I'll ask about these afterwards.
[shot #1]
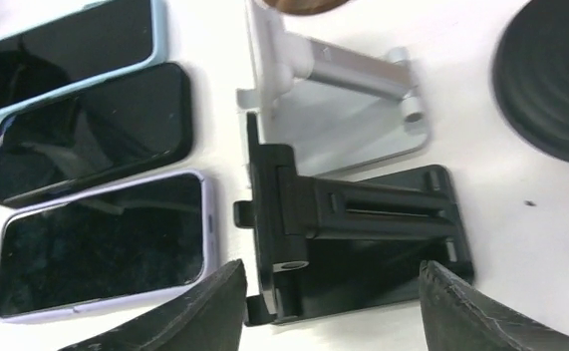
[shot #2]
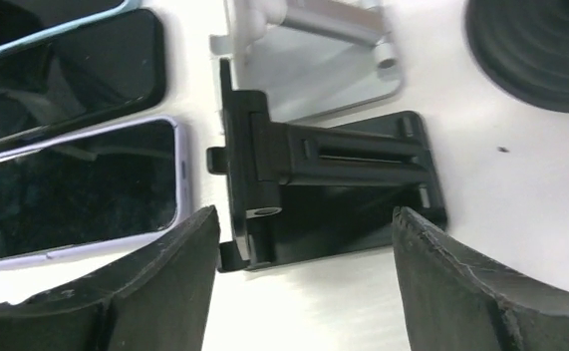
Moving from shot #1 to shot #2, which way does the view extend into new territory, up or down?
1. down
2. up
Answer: 1.
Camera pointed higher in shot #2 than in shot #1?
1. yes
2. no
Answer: 2.
